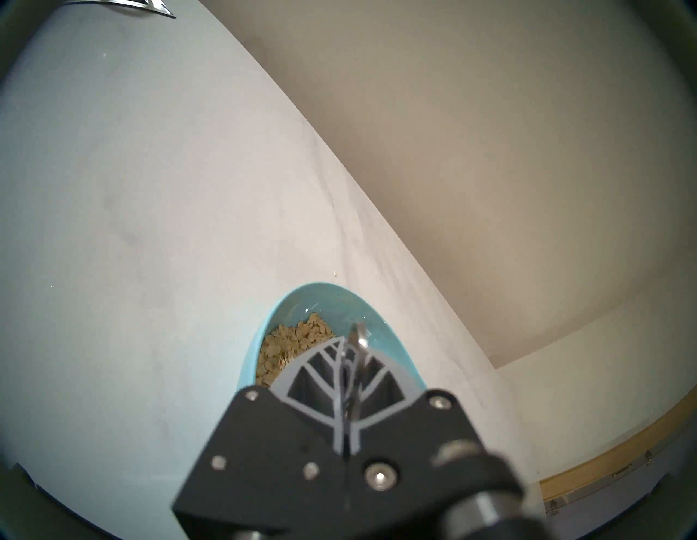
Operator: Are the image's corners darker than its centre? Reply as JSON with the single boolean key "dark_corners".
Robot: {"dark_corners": true}
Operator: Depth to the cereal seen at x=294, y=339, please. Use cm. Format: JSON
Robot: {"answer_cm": 20.5}
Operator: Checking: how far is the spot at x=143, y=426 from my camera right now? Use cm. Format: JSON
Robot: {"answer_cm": 10.5}
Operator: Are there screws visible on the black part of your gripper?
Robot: Yes, there are.
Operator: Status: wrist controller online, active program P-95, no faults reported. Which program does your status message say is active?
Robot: P-95
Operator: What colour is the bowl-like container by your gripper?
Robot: The container is light blue.
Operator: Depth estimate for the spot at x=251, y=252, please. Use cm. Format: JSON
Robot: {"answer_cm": 24.0}
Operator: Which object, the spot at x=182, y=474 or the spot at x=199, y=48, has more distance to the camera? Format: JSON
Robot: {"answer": "spot at x=199, y=48"}
